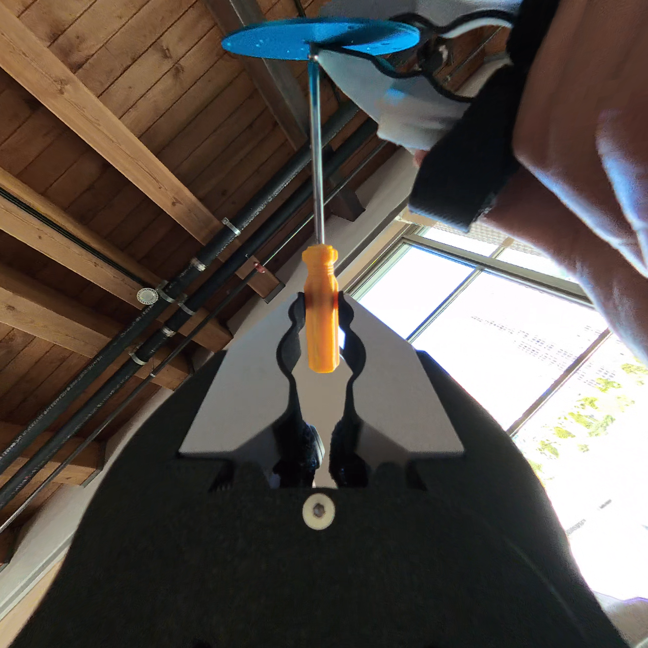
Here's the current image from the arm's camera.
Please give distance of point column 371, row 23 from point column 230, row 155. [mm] 2549
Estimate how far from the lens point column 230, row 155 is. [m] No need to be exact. 2.18
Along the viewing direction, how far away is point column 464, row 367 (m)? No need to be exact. 1.69
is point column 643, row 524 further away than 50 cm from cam Yes
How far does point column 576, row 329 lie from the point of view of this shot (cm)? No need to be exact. 147
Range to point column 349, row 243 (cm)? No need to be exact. 242
